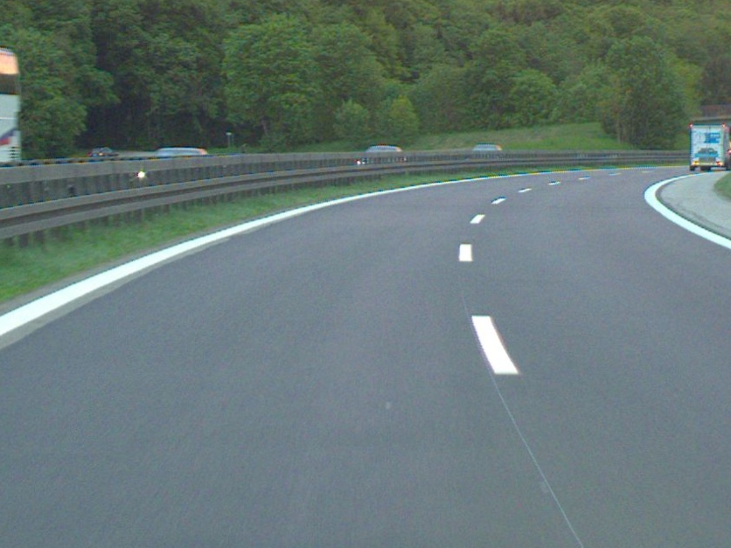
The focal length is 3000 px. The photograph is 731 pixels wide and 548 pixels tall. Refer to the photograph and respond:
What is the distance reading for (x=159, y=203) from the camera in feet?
140

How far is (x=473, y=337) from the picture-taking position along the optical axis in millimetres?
22346

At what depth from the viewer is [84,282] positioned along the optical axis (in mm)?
29459

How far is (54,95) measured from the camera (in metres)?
77.1

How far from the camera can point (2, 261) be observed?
30.3 m

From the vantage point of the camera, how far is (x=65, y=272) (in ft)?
99.1

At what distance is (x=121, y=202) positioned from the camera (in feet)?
127
